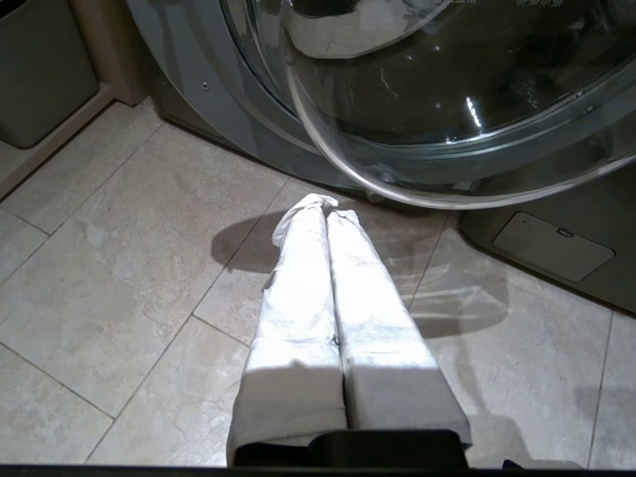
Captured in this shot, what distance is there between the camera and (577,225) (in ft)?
2.37

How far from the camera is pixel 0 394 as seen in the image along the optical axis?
2.149 feet

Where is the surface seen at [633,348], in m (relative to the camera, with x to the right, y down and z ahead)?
(0.556, 0.195, 0.802)

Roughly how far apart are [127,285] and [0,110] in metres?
0.41

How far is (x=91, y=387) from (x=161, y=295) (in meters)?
0.19

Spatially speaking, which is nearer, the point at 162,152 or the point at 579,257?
the point at 579,257

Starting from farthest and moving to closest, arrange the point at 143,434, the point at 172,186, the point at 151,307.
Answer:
the point at 172,186, the point at 151,307, the point at 143,434

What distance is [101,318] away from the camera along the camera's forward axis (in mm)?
734

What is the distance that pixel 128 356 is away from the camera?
704 millimetres

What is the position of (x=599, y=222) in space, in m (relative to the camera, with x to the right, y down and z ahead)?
(0.433, -0.025, 0.700)

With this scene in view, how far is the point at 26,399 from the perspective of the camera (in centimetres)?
65.5

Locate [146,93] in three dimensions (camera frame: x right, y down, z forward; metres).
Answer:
(-0.417, -0.349, 1.013)

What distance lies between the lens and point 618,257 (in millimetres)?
735

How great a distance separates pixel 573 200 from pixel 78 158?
3.142 ft

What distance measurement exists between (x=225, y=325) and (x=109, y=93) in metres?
0.64

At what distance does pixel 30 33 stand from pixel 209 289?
56.7cm

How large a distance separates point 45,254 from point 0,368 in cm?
22.0

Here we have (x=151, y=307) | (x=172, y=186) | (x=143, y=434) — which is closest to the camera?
(x=143, y=434)

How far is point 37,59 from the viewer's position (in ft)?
2.56

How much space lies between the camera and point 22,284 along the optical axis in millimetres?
755

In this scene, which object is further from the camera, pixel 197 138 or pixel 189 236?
pixel 197 138

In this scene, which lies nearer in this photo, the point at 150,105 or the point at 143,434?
the point at 143,434

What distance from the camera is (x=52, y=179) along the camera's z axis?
2.908 ft
